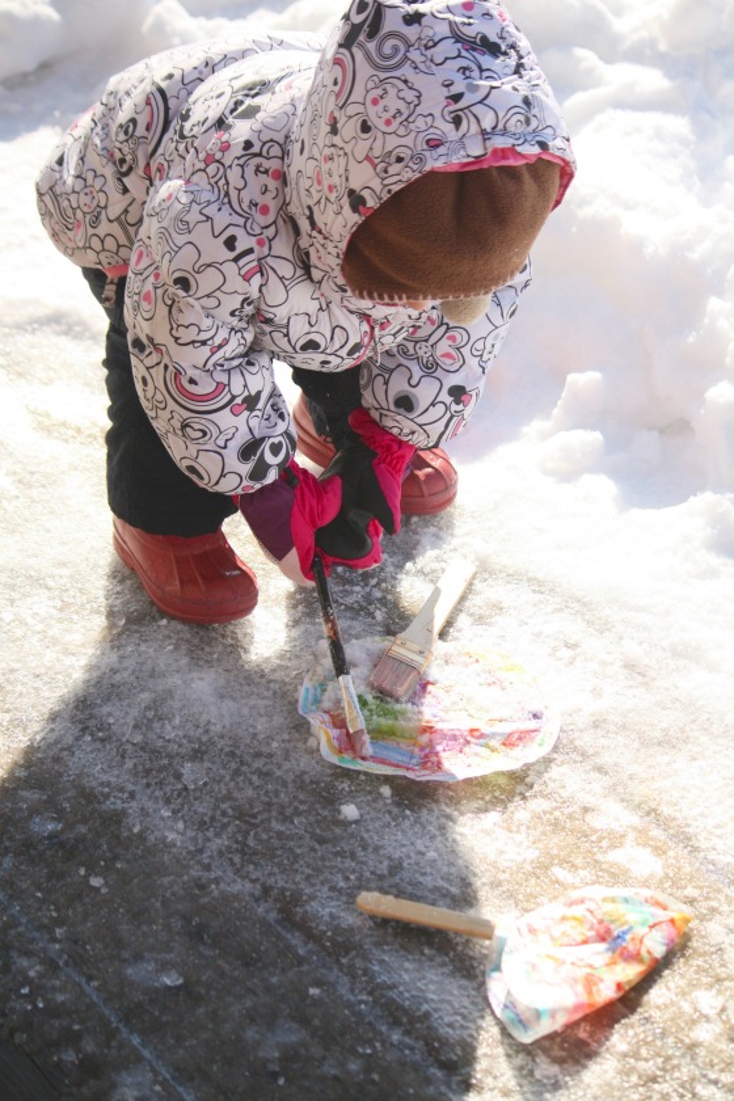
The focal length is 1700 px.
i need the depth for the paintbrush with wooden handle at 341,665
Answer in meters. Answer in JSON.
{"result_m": 1.232}
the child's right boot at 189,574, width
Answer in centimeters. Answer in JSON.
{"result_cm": 7.5}
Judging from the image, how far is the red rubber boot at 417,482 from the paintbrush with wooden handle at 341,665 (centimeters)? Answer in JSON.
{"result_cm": 23.5}
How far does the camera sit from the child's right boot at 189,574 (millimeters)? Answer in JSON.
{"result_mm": 1294}
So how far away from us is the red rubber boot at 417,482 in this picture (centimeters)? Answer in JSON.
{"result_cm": 141.2}
